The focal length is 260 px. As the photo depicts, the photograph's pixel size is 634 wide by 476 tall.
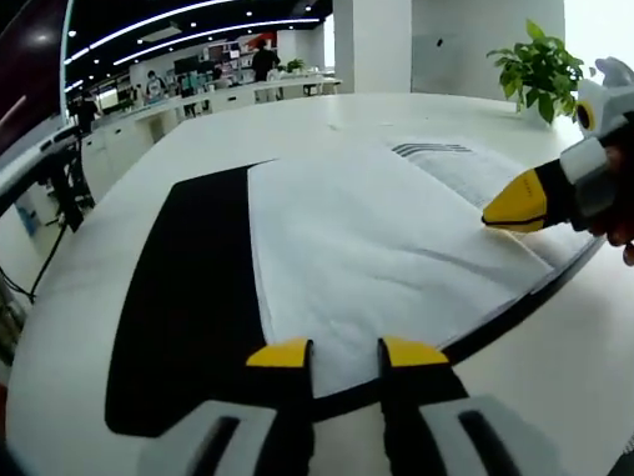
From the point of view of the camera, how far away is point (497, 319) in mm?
122

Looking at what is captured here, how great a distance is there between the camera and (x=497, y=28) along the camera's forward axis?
5.123ft

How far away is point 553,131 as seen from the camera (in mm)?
526

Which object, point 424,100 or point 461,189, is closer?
point 461,189

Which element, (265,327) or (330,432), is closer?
(330,432)

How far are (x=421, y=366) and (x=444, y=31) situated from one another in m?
3.692

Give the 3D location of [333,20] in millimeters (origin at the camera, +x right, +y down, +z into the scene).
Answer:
(121, -2595, 2360)

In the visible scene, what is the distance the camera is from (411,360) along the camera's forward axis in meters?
0.088

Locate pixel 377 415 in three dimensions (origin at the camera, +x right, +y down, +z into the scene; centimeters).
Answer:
(2.4, 8.0, 9.6)

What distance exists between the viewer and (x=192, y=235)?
222 mm

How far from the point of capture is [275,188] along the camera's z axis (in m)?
0.277

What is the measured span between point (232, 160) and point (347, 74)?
2.743m

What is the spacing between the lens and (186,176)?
0.345m

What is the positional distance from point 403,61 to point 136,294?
3.231 metres

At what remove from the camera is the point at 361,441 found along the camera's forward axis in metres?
0.087

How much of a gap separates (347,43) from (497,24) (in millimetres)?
1704

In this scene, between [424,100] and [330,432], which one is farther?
[424,100]
